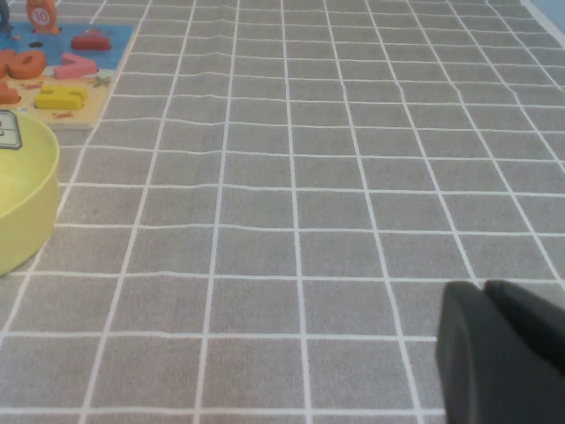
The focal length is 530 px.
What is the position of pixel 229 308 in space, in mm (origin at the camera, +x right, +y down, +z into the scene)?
(-24, 48, 281)

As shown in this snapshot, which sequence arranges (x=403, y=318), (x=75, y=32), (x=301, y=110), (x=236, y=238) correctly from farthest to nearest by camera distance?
(x=75, y=32)
(x=301, y=110)
(x=236, y=238)
(x=403, y=318)

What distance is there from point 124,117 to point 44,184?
0.143 metres

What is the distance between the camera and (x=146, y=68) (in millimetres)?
490

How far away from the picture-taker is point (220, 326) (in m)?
0.272

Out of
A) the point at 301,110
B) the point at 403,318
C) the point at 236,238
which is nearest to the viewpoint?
the point at 403,318

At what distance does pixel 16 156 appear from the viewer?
352 millimetres

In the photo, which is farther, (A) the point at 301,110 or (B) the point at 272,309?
(A) the point at 301,110

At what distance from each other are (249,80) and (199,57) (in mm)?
66

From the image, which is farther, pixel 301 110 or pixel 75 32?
pixel 75 32

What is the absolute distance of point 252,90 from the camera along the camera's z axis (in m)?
0.463

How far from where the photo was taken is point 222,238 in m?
0.322

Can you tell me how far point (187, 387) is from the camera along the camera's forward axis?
0.246 m

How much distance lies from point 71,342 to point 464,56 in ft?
1.435

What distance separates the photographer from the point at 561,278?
0.980ft

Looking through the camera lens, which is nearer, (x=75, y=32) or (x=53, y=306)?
(x=53, y=306)

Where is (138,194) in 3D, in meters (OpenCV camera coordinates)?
(-0.091, -0.015, 0.353)

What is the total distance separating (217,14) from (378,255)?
0.389 metres

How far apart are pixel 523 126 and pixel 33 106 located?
0.388 meters

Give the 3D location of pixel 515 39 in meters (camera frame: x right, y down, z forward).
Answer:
(0.246, -0.184, 0.553)

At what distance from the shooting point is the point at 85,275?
0.300 metres

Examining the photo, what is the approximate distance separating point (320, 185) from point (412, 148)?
0.277 feet

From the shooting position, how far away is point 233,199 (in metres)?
0.350
